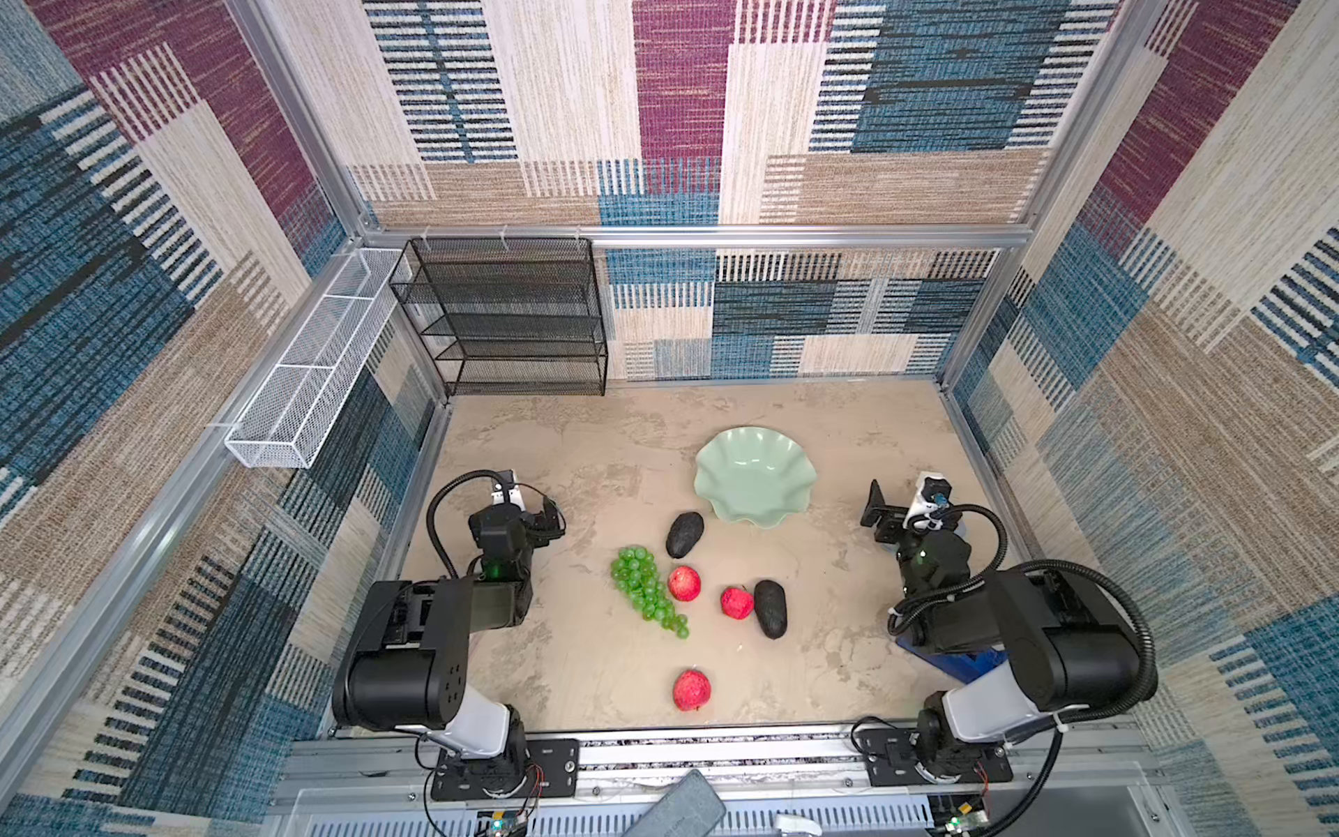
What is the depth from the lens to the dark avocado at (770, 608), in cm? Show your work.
Edges: (770, 579), (770, 637)
Physical size ≈ 9.0 cm
Size in the image = 637 - 579 = 58 px
Focal length ≈ 530 px
Distance from the camera = focal length × physical size / size in the image = 530 × 9.0 / 58 = 82.2 cm
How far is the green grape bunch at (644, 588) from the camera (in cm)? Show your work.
Edges: (622, 549), (665, 627)
Physical size ≈ 14.7 cm
Size in the image = √((665 - 622)² + (627 - 549)²) = 89 px
Distance from the camera = focal length × physical size / size in the image = 530 × 14.7 / 89 = 87.5 cm
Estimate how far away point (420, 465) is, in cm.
115.7
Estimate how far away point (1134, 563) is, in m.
0.773
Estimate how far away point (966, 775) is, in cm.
73.4
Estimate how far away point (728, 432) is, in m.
1.068
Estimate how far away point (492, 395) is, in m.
1.250
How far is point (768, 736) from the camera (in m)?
0.788
